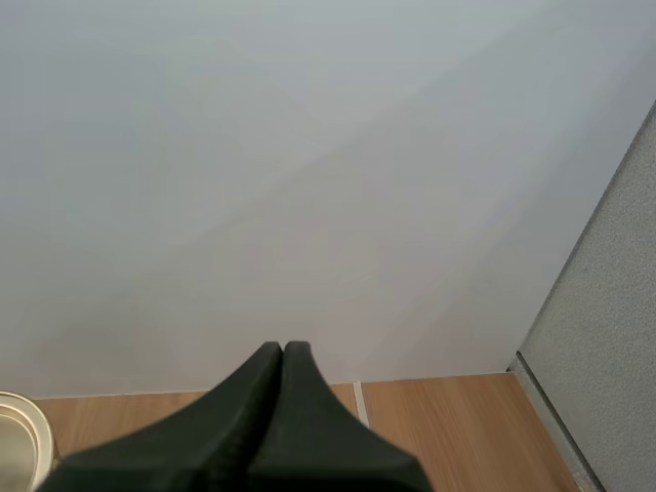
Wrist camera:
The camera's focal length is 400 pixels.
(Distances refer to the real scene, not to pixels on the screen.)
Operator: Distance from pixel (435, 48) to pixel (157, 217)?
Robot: 12.0 inches
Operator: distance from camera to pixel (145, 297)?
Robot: 18.4 inches
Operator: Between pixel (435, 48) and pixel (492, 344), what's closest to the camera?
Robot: Pixel (435, 48)
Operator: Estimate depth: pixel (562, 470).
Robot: 21.0 inches
